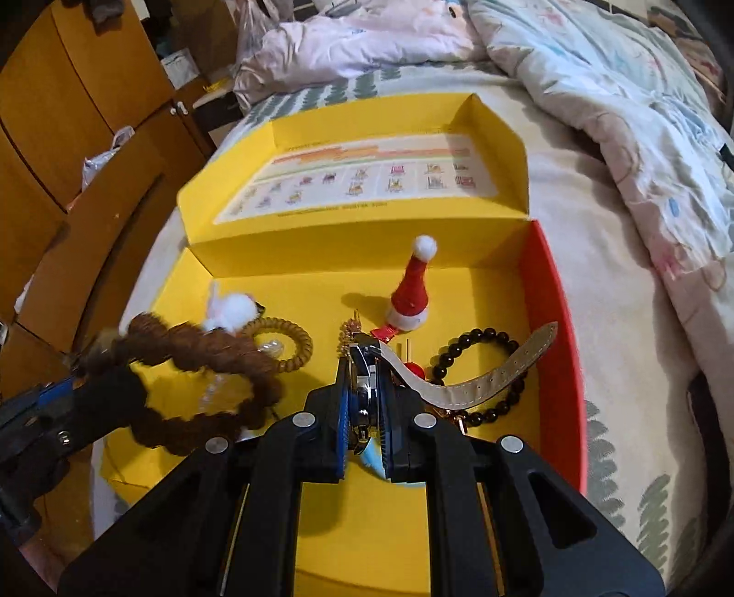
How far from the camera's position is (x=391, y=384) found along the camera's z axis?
9.8 centimetres

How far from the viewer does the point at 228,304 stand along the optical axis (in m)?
0.207

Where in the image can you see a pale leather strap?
[460, 395]

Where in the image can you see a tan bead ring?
(293, 344)

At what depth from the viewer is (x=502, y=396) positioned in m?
0.158

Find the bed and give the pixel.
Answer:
[609,275]

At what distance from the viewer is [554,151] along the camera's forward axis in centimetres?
26.4

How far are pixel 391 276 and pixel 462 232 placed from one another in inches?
2.76

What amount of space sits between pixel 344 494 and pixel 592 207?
350mm

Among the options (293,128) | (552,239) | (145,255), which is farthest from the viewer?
(145,255)

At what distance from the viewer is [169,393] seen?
0.208 m

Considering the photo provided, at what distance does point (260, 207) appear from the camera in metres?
0.266

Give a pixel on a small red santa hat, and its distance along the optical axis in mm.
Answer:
(411, 290), 177 mm

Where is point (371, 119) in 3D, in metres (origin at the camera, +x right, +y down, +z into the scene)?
(0.013, -0.255, 0.359)

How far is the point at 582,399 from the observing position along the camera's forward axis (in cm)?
10.0

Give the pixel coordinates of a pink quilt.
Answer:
(348, 41)

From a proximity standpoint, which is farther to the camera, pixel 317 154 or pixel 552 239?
pixel 317 154

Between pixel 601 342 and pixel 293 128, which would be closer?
pixel 601 342

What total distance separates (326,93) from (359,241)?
0.526 metres

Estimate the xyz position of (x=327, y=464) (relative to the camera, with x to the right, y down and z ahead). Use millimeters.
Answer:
(-9, 44, 64)

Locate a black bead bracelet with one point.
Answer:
(481, 367)

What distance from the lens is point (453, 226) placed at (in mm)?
197

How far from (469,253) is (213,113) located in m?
1.500
